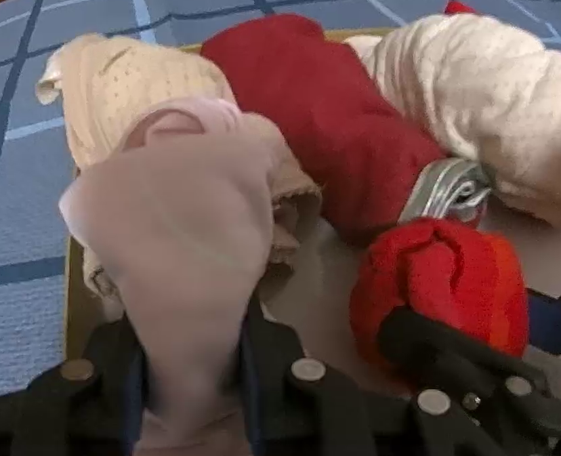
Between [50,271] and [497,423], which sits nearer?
[497,423]

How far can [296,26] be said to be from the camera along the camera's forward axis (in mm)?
210

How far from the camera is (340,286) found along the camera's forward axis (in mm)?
172

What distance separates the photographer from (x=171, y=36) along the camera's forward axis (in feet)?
0.954

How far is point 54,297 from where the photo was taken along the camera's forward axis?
0.158 meters

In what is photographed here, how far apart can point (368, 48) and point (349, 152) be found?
0.287 feet

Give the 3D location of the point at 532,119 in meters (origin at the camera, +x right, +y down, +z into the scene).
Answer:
(0.098, -0.037, 0.134)

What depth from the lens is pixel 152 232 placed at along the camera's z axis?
93 mm

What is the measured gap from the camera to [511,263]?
0.444 ft

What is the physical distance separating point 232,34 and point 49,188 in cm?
13.0

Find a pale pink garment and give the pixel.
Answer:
(178, 240)

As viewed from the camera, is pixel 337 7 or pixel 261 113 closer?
pixel 261 113

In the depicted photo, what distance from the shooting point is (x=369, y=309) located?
13.7 cm

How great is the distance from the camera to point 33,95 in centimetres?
24.0

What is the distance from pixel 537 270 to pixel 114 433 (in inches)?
7.77

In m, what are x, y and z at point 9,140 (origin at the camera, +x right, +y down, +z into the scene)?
(-0.166, -0.053, 0.213)

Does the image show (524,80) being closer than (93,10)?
Yes

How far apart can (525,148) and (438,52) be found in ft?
0.183
